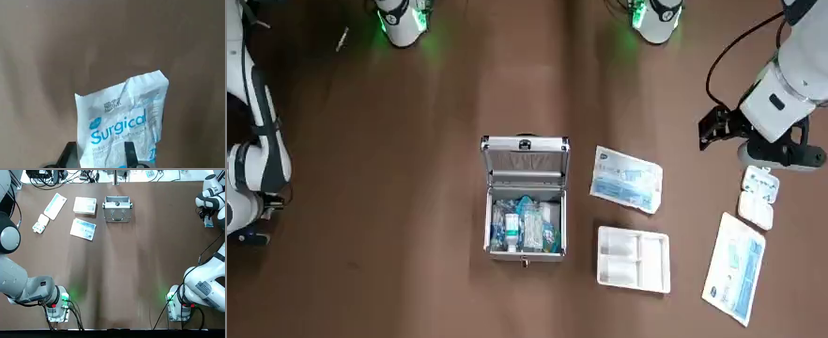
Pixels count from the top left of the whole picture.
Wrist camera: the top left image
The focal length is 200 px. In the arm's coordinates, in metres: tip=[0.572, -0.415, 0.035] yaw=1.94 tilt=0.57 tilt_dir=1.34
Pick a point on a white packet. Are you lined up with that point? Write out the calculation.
White packet: pixel (119, 129)
Where the gripper would land: (101, 149)
Offset right in the image ≈ 0.018 m
Offset up in the image ≈ 0.012 m
Image right, in the arm's axes = (cos(yaw), sin(yaw)) = (cos(1.94), sin(1.94)) = (-0.361, 0.933)
Image up, in the arm's axes = (-sin(yaw), cos(yaw)) = (-0.933, -0.361)
Move = offset right × image right + offset up × image up = 0.018 × (-0.361, 0.933) + 0.012 × (-0.933, -0.361) = (-0.018, 0.012) m
New position = tip + move = (0.572, -0.415) + (-0.018, 0.012) = (0.554, -0.403) m
Distance to move = √((-0.018)² + 0.012²) = 0.022 m
Lined up (within 0.02 m)? 0.022 ≥ 0.02, so no
